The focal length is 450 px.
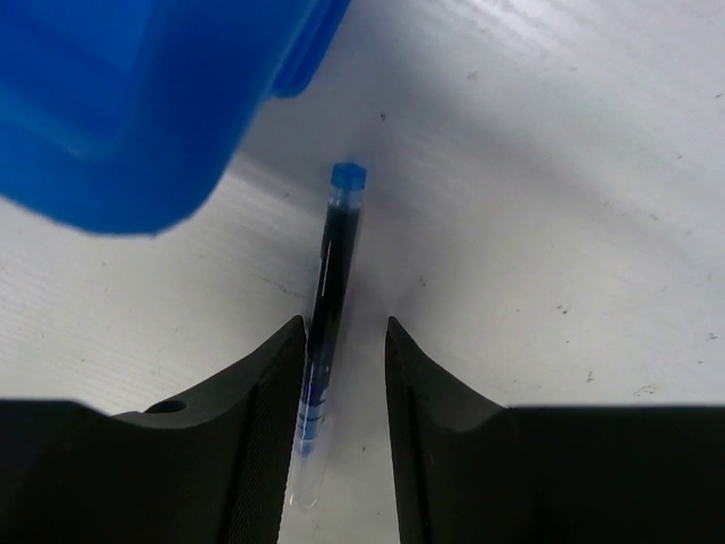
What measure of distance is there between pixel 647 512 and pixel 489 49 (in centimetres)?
10.8

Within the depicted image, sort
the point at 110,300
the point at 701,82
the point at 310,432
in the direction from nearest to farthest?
the point at 701,82 < the point at 110,300 < the point at 310,432

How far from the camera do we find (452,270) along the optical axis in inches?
5.45

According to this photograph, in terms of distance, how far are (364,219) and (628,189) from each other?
7.5cm

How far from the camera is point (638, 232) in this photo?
0.129 metres

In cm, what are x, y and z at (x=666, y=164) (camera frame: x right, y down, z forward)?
(8.2, -3.1, 11.9)

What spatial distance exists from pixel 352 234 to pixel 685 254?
100mm

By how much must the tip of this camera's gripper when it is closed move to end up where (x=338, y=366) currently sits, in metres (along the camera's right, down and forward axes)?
(-0.003, 0.015, 0.010)

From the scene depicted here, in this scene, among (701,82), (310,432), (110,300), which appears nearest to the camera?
(701,82)

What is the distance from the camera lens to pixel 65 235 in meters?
0.141

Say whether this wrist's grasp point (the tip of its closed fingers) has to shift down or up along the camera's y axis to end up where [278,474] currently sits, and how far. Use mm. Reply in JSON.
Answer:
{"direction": "down", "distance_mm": 29}

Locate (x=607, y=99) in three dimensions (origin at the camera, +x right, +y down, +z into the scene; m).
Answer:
(0.063, -0.046, 0.112)

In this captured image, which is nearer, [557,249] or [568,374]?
[557,249]

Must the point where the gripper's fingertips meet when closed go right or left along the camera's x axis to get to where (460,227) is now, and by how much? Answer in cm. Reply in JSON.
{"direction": "right", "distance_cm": 3.5}

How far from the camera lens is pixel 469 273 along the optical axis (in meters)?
0.139

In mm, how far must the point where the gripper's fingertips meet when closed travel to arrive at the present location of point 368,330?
9

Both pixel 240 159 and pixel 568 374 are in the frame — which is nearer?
pixel 240 159

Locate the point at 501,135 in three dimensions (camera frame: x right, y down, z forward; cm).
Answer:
(3.7, -3.8, 11.8)

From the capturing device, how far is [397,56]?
11.1 centimetres

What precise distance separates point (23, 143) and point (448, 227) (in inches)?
4.21

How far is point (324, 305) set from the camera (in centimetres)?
14.4

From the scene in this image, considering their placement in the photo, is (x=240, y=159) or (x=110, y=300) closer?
(x=240, y=159)

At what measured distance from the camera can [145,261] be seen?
0.471 feet

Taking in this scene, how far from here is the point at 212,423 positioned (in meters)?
0.065

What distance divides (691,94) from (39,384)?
0.237 m

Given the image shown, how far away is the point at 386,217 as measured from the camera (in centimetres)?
13.1
